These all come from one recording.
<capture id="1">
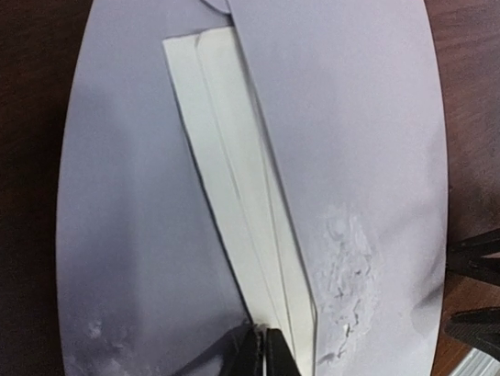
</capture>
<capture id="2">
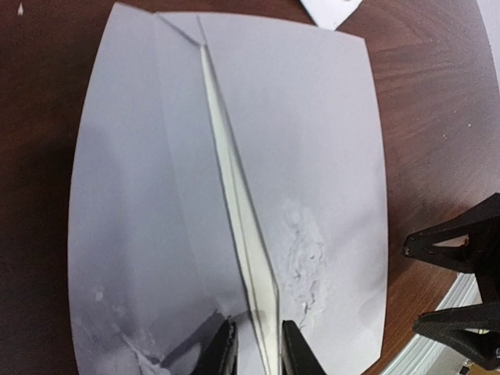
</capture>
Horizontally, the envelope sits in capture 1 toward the right.
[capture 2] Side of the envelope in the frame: left.
